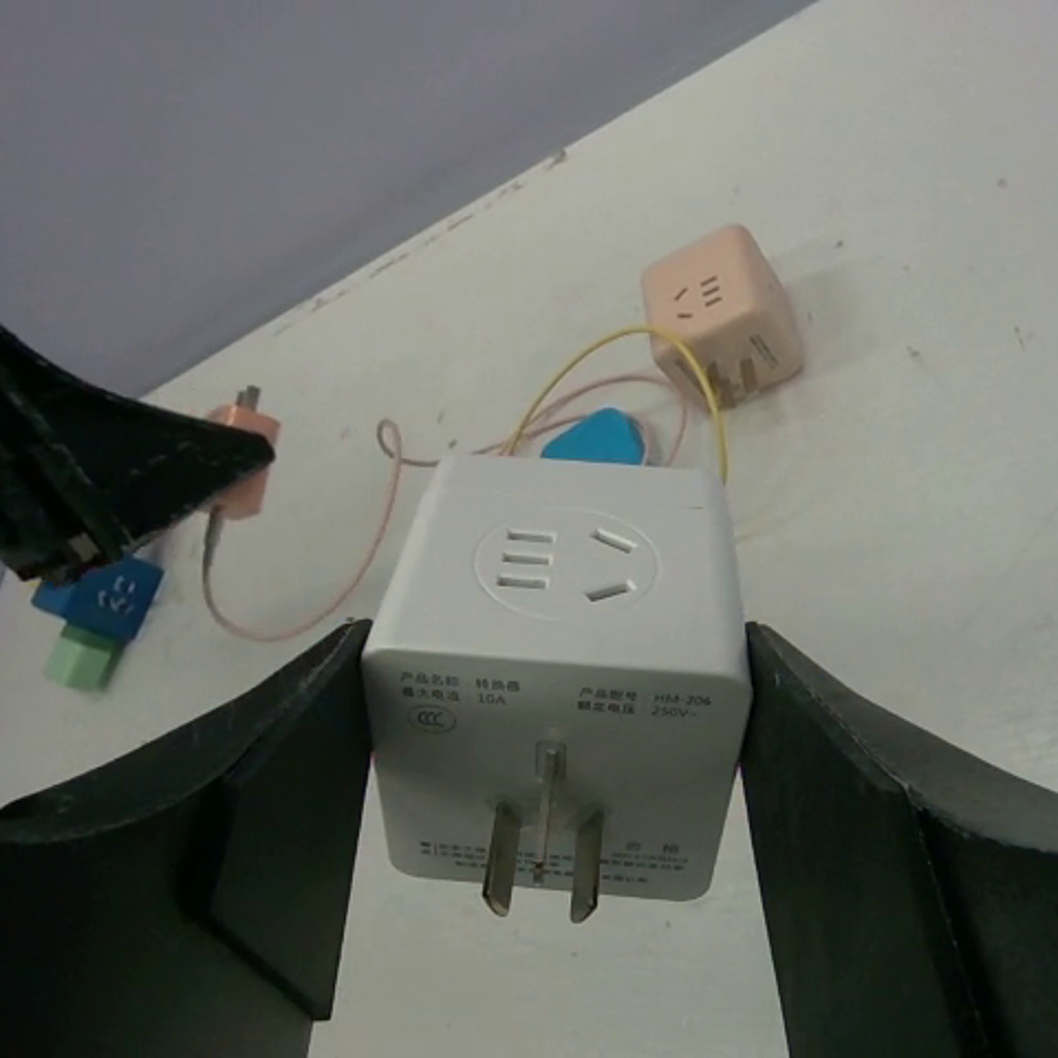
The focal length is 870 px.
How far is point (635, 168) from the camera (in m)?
0.540
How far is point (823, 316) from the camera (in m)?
0.419
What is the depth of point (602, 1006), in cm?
35.1
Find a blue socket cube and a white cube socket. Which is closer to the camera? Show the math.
Blue socket cube: pixel (109, 605), depth ≈ 63.7 cm
White cube socket: pixel (558, 688), depth ≈ 12.8 cm
Compare the depths: 12.8 < 63.7
Answer: white cube socket
